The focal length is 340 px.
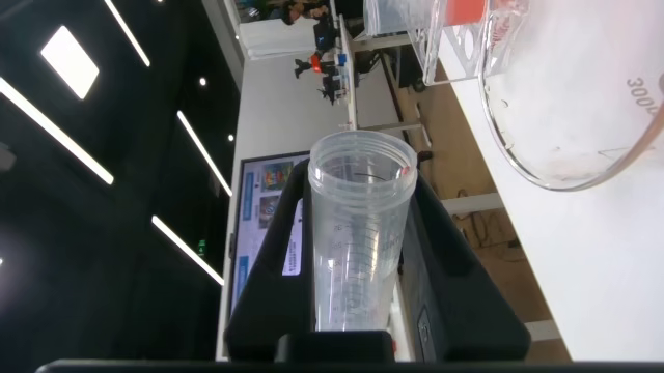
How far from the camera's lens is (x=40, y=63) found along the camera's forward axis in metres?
2.901

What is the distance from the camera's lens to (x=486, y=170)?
2.041 m

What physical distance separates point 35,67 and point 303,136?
2484mm

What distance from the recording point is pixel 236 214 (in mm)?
3238

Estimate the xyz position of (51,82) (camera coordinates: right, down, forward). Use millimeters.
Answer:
(-2444, -916, 2947)

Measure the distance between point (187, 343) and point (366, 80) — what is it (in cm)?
398.1

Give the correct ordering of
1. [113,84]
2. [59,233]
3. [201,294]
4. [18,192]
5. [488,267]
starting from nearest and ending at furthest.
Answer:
[488,267]
[18,192]
[59,233]
[113,84]
[201,294]

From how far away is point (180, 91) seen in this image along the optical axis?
14.295ft

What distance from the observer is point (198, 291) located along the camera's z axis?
4.103 metres

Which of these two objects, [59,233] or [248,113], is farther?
[248,113]

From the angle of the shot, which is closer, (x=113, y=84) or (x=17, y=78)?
(x=17, y=78)

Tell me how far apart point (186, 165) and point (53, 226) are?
1.669 metres

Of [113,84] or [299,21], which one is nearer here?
[113,84]

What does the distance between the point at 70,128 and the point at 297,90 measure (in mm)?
2390

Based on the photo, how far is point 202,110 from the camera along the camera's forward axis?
15.306 feet

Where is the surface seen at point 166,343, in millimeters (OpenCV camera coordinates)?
(-1728, 1713, 3595)

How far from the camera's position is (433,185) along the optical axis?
3277 mm

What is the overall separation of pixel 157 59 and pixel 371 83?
274.9 centimetres

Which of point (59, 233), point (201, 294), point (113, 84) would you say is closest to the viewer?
point (59, 233)

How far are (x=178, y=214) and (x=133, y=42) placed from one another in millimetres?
2042

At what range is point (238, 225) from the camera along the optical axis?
3175 mm

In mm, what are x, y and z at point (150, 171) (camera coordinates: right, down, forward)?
(-1985, -157, 3776)

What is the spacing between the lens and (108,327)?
3.072m
